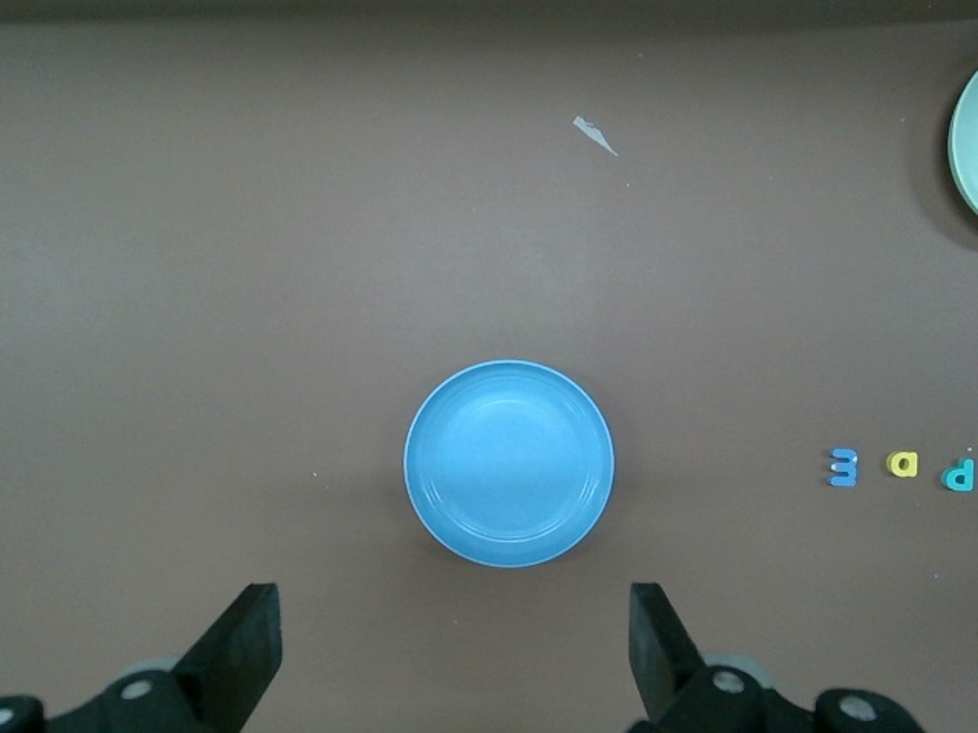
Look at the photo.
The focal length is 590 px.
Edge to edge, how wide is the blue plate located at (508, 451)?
0.197 m
